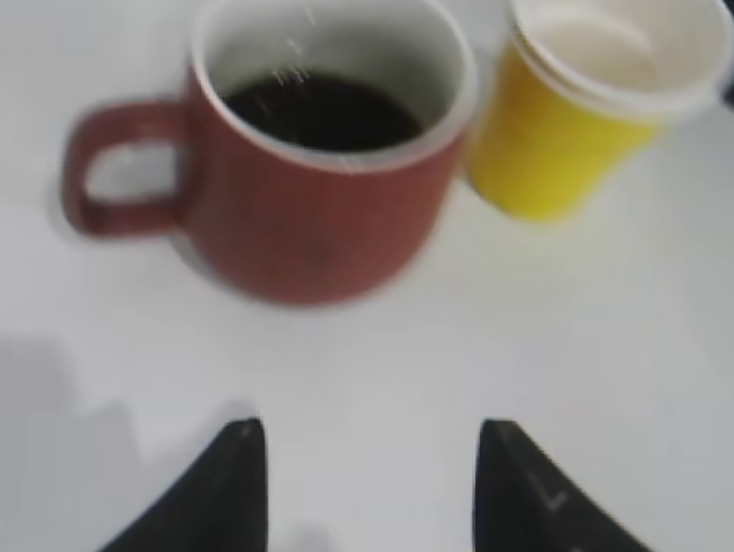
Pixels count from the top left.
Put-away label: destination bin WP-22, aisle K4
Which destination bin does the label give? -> Bin WP-22
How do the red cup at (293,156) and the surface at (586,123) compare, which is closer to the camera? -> red cup at (293,156)
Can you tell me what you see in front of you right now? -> I see a red mug with a white interior and dark liquid inside, standing on a pale surface. To its right is a yellow paper cup with a white rim, partly cut off by the edge of the view. My two black gripper fingers are visible at the bottom, and the picture is rather blurry.
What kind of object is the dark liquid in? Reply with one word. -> Mug
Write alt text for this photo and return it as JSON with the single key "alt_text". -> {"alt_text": "A red mug holding dark liquid beside a yellow paper cup on a pale surface, with two black gripper fingers in the foreground."}
